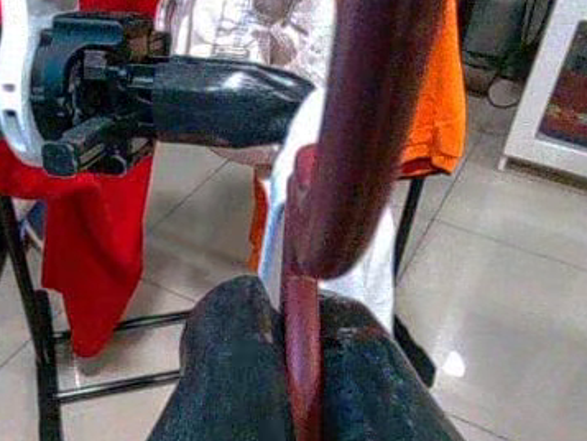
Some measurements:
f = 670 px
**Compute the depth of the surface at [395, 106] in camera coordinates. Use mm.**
62mm

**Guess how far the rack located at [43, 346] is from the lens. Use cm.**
110.8cm

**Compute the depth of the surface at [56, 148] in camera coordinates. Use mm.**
226mm

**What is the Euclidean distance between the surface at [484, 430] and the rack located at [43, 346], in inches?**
30.0in

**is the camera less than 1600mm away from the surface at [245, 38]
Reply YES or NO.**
YES

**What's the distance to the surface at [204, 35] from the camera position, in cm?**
85.4cm

